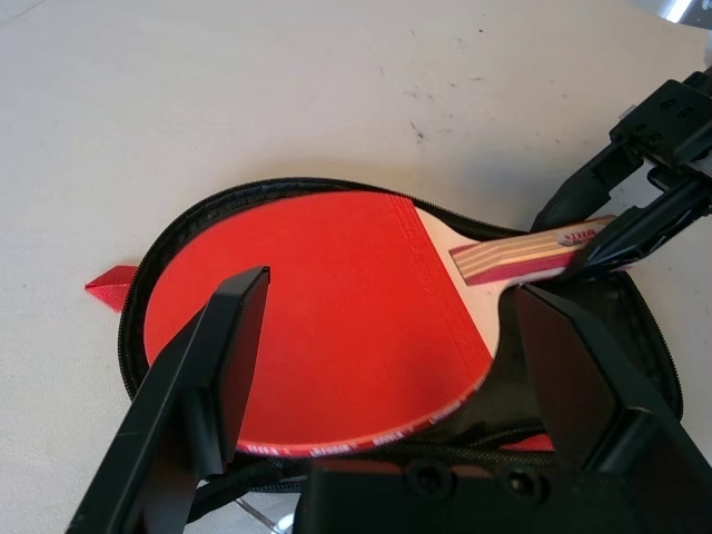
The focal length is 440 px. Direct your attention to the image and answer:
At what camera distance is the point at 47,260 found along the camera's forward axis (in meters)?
0.240

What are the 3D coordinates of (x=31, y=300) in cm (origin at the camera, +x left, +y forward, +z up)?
(16.9, 22.7, -1.6)

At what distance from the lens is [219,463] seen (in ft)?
0.288

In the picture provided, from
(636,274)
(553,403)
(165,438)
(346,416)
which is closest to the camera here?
(165,438)

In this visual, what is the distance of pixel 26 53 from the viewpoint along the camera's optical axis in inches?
13.70

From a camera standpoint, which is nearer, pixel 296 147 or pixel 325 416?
pixel 325 416

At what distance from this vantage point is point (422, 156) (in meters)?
0.308

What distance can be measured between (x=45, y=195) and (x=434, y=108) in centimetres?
27.1

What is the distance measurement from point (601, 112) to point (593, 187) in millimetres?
142

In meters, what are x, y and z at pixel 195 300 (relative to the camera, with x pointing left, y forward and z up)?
(0.079, 0.215, -0.015)

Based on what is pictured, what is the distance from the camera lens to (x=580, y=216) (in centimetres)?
25.0

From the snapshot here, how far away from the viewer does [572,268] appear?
0.748 feet

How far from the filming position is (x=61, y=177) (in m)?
0.274

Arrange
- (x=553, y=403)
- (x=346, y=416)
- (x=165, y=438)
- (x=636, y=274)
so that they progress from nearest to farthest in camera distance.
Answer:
(x=165, y=438) → (x=553, y=403) → (x=346, y=416) → (x=636, y=274)

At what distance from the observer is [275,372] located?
0.651 ft

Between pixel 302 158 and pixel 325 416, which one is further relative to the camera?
pixel 302 158

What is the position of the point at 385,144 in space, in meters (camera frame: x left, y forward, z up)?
(-0.020, 0.312, 0.089)

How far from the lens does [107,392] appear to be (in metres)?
0.205

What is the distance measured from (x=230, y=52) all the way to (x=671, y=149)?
1.058ft

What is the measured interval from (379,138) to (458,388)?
7.52 inches

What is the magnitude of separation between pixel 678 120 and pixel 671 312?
11.2cm

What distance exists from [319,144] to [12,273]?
197 millimetres

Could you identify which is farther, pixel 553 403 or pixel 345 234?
pixel 345 234
